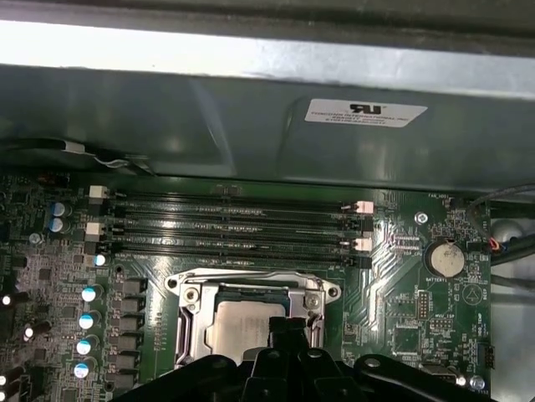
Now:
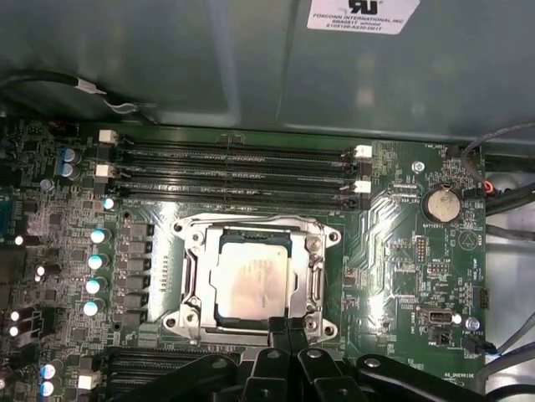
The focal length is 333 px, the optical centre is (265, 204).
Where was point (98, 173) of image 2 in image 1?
[88, 231]
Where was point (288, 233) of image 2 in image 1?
[286, 290]
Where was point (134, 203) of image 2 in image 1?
[126, 257]
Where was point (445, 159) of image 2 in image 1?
[449, 210]
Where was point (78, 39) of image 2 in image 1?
[63, 118]
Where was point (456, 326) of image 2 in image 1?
[460, 384]
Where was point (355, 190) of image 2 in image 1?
[356, 247]
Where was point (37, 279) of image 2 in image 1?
[25, 339]
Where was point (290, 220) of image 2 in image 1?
[288, 276]
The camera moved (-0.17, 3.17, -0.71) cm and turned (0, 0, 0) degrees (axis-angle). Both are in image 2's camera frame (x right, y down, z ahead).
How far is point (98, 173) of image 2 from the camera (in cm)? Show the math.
Match in image 1: (88, 231)
Lens distortion: small
Without the rotation = (88, 231) rotated by (0, 0, 0) degrees = (88, 231)
Parallax in y = 231 − 173 = 58 px
Pixels from centre = 231 − 204 = 27 px
Depth = (focal length × move down − pixels from centre × move ahead) / parallax = (333 × 3.17 − 27 × (-0.71)) / 58 = (1055.61 − (-19.17)) / 58 = 1074.78 / 58 = 18.5 cm
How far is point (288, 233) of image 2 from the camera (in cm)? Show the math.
Match in image 1: (286, 290)
Lens distortion: small
Without the rotation = (286, 290) rotated by (0, 0, 0) degrees = (286, 290)
Parallax in y = 290 − 233 = 57 px
Pixels from centre = 290 − 204 = 86 px
Depth = (focal length × move down − pixels from centre × move ahead) / parallax = (333 × 3.17 − 86 × (-0.71)) / 57 = (1055.61 − (-61.06)) / 57 = 1116.67 / 57 = 19.6 cm
